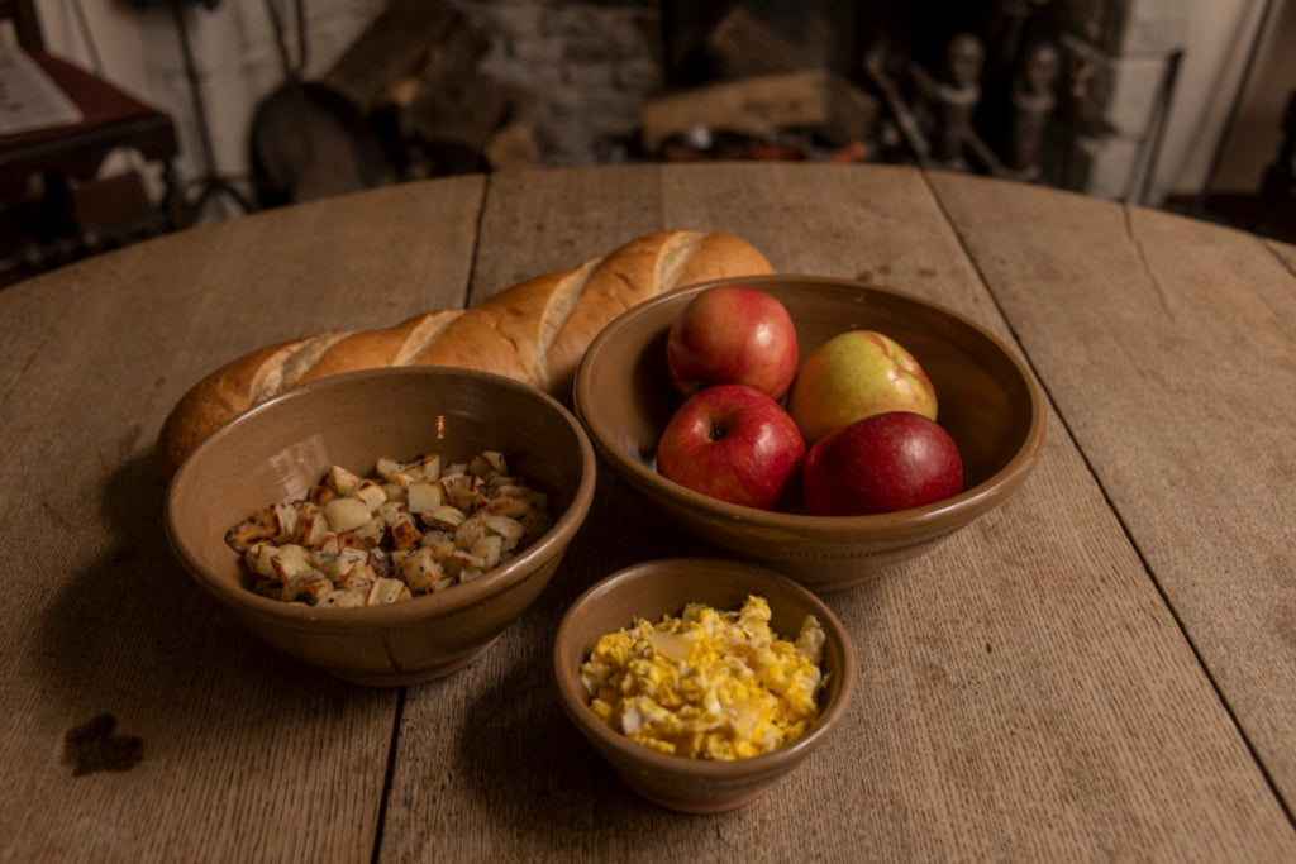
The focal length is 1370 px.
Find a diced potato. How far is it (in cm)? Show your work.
Position in the image: (389, 531)
Endpoints: (244, 559), (544, 500)
Span in pixels = sqrt((544 - 244)**2 + (559 - 500)**2) = 306 px
True span ~ 13.8 cm
Distance from the camera = focal length * true span / span in pixels = 1370 * 13.8 / 306 = 61.8 cm
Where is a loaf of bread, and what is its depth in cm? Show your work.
Position in the image: (472, 334)
Endpoints: (166, 423), (757, 252)
Span in pixels = sqrt((757 - 166)**2 + (423 - 252)**2) = 615 px
True span ~ 34.4 cm
Distance from the camera = focal length * true span / span in pixels = 1370 * 34.4 / 615 = 76.6 cm
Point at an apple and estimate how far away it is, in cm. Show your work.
Position in the image: (881, 467)
Endpoints: (801, 481), (958, 452)
Span in pixels = sqrt((958 - 801)**2 + (481 - 452)**2) = 160 px
True span ~ 7.2 cm
Distance from the camera = focal length * true span / span in pixels = 1370 * 7.2 / 160 = 61.6 cm
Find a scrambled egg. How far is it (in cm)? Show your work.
Position in the image: (708, 682)
Endpoints: (584, 682), (822, 679)
Span in pixels = sqrt((822 - 584)**2 + (682 - 679)**2) = 238 px
True span ~ 9.5 cm
Distance from the camera = focal length * true span / span in pixels = 1370 * 9.5 / 238 = 54.7 cm
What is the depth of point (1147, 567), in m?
0.664
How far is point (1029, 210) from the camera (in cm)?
104.9
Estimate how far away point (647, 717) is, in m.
0.531
